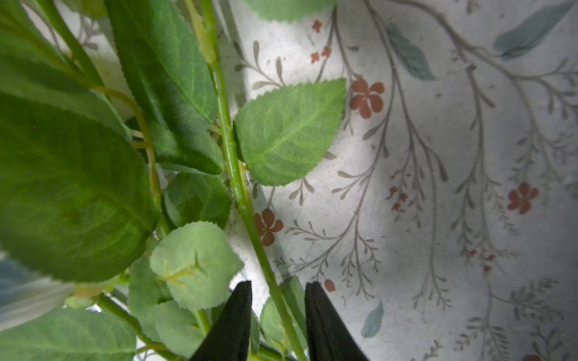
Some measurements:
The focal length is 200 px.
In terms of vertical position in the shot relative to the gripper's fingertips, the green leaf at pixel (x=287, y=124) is further up.
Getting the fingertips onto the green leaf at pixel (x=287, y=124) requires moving 0.2cm left, 7.0cm up and 1.4cm forward.
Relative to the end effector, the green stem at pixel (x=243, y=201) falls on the left.
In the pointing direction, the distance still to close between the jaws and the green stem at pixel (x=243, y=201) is 1.5cm.
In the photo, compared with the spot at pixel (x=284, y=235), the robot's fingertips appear lower.
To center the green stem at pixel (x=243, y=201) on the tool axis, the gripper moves 2.1cm left and 3.8cm up.
